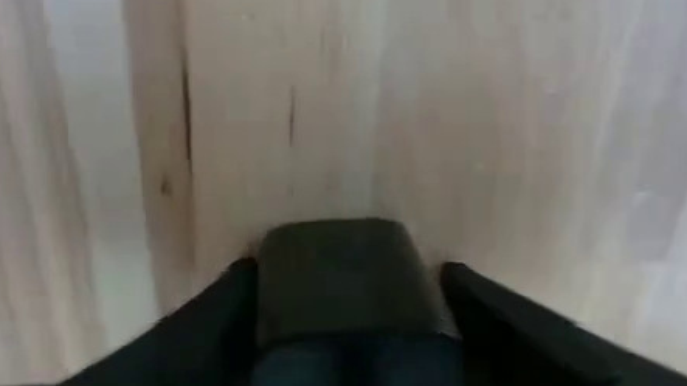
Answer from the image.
(1) How far are the surface at (410, 344) and the dark block at (340, 329) from each other?
Solution: Roughly 9 mm.
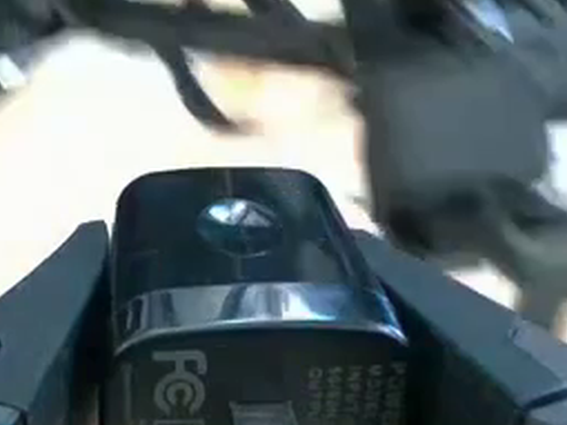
(2) How far are the black charger block at (241, 297) and the surface at (428, 383) from each other?
Solution: Roughly 22 mm.
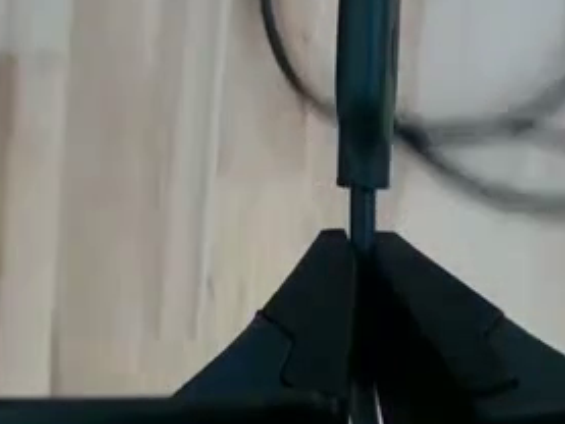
(3) How far are the surface at (280, 66) and the USB plug at (368, 31) from each other?
Solution: Roughly 240 mm.
